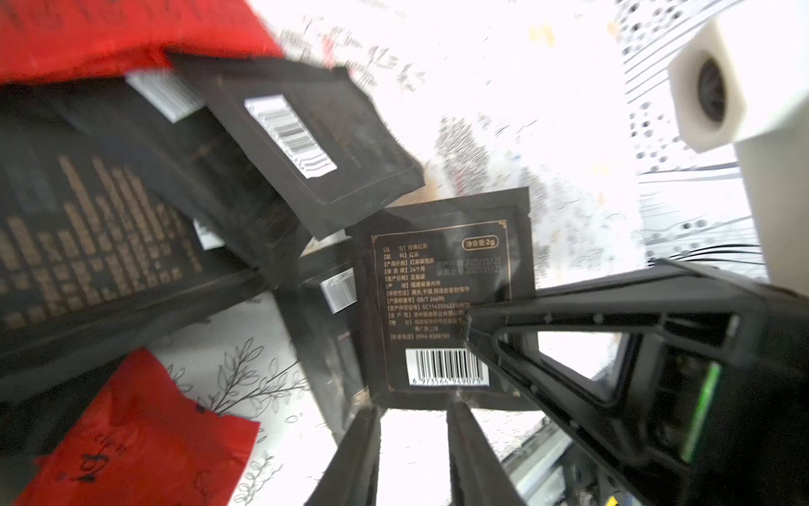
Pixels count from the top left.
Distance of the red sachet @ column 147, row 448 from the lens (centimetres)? roughly 8.5 cm
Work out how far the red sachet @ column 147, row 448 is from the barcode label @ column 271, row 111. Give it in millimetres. roughly 113 mm
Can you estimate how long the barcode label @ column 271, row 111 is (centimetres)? roughly 3.7 cm
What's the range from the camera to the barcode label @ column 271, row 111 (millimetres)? roughly 110 mm
